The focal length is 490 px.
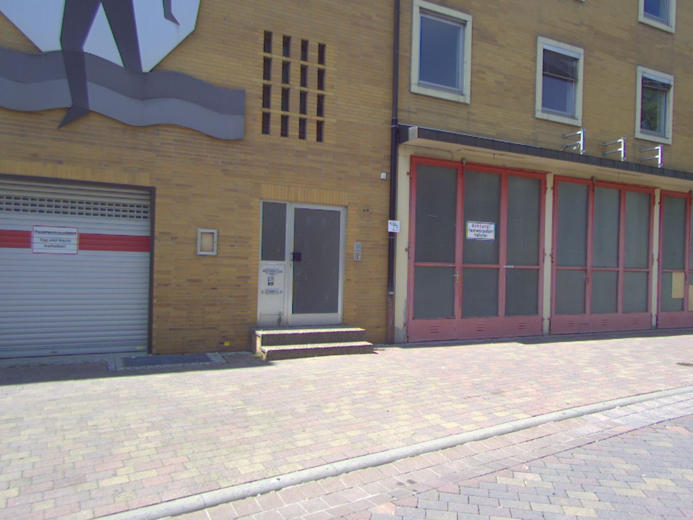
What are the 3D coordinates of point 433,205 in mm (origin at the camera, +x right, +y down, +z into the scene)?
(1684, -1023, 9653)

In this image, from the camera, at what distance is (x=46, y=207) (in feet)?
23.0

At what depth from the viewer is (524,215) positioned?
1080cm

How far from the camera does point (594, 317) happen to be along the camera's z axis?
467 inches

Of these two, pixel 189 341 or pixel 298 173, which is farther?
pixel 298 173

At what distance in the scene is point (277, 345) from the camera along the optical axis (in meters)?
7.38

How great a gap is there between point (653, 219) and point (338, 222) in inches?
353

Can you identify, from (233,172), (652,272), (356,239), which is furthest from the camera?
(652,272)

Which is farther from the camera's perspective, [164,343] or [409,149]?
[409,149]

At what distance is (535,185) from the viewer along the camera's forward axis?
1091cm

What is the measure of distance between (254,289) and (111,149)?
293cm

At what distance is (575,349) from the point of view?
29.4ft

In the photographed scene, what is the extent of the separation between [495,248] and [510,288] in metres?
0.96

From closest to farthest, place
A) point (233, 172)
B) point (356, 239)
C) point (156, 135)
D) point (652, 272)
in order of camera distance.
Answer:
point (156, 135) → point (233, 172) → point (356, 239) → point (652, 272)

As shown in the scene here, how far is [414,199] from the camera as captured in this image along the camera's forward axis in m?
9.43

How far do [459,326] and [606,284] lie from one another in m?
4.54

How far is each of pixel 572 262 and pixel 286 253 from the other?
693 centimetres

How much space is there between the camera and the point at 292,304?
8.45m

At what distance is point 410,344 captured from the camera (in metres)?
9.00

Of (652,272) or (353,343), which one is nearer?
(353,343)

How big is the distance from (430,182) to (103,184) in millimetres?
5766

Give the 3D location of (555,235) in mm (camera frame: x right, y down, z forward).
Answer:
(4709, -528, 11295)

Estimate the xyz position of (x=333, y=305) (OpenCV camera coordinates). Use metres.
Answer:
(-0.25, 0.79, 8.87)
